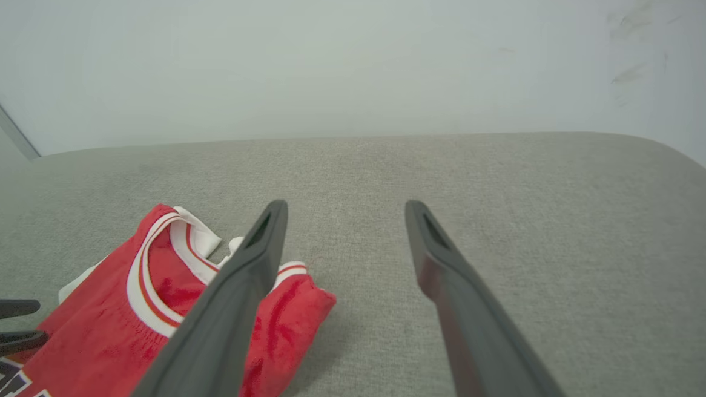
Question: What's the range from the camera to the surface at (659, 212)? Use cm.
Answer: 25.8

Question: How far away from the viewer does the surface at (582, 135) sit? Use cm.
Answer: 39.4

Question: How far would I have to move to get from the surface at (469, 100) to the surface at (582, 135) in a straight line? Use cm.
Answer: 20.1

